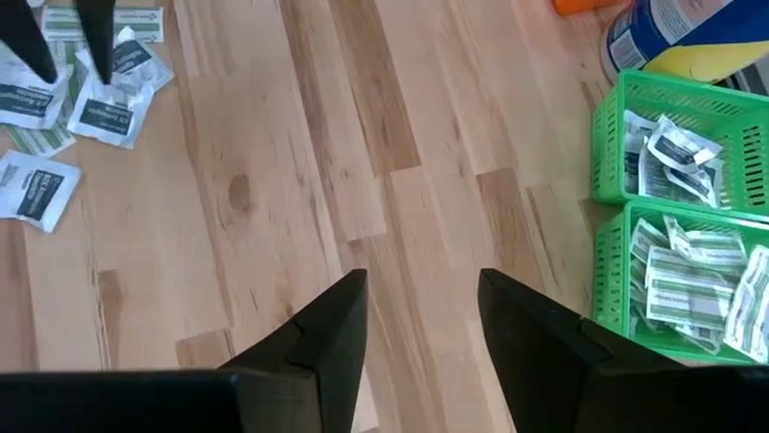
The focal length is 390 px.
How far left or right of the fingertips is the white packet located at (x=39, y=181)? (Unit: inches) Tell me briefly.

Around 10.8 inches to the left.

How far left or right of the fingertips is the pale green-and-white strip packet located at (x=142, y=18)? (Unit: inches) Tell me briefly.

Around 8.7 inches to the left.

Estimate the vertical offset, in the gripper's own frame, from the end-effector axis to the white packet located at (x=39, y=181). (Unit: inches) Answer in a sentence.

Move the gripper 0.8 inches down.

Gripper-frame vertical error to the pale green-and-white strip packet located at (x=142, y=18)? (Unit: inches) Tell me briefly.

Around 3.8 inches up, I think.

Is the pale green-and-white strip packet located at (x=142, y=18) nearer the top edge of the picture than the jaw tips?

Yes.

